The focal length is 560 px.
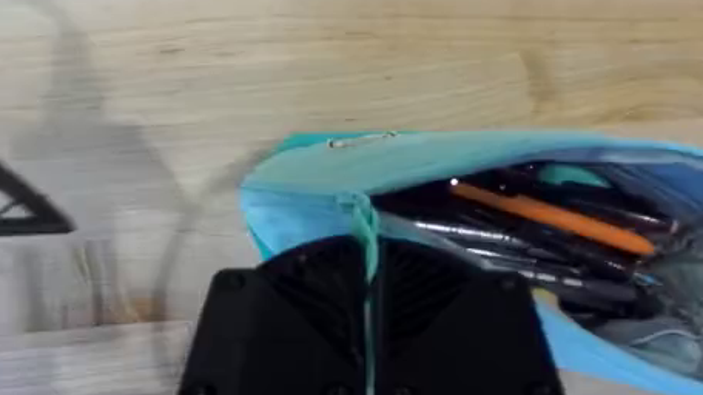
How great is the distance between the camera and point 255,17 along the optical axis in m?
0.315

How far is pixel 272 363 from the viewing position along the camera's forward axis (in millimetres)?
119

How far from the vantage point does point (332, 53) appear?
315 mm

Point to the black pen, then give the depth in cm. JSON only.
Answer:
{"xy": [512, 243], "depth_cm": 26.7}

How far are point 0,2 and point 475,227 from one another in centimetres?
27.8

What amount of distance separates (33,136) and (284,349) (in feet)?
0.811

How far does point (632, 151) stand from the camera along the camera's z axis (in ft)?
0.731

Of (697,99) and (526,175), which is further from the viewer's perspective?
(697,99)

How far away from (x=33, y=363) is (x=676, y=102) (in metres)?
0.382

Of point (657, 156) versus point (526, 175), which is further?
point (526, 175)

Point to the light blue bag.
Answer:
(635,352)

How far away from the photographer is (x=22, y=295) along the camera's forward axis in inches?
11.73

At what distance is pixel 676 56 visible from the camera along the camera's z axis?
1.071 ft

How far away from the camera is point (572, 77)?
32.2cm

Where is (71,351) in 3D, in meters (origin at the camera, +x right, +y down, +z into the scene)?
(-0.145, 0.080, 0.297)

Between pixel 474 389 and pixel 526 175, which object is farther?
pixel 526 175

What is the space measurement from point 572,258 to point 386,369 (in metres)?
0.180

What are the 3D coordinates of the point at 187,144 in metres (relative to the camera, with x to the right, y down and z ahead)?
(-0.089, -0.029, 0.308)

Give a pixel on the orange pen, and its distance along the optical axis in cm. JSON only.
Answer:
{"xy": [552, 218], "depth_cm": 26.5}

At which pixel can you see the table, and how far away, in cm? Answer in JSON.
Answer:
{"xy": [326, 34], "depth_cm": 31.6}

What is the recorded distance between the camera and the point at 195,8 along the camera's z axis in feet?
1.028
